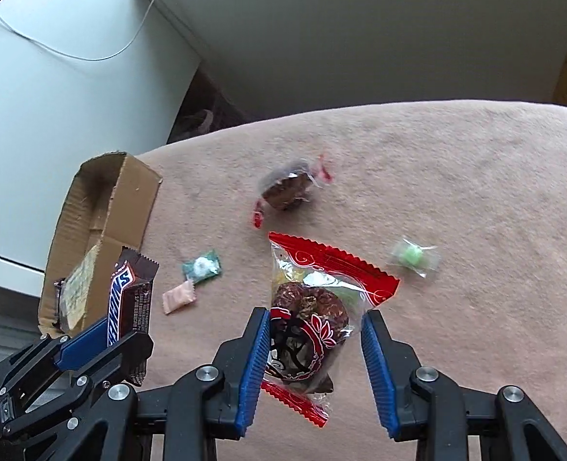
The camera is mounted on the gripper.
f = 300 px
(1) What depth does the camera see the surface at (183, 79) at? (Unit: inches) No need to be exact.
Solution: Roughly 26in.
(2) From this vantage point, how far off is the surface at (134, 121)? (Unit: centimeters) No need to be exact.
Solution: Estimated at 53cm.
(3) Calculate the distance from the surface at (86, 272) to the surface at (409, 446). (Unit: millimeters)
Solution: They're about 380mm apart.
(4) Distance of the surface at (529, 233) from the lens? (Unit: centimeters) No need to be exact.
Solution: Its depth is about 16cm.
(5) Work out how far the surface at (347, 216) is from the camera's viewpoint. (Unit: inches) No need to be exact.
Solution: It's 9in away.
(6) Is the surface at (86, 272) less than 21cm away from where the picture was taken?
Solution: No.
